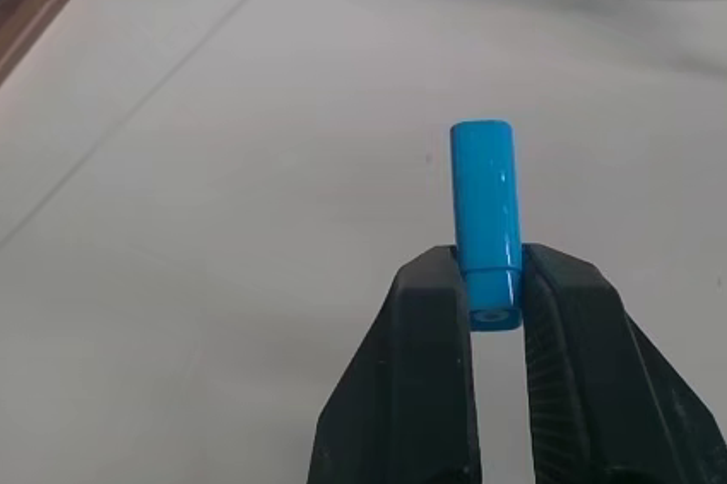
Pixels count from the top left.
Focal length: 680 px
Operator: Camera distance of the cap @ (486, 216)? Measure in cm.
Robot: 9.9 cm
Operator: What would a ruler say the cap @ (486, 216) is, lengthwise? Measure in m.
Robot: 0.033 m
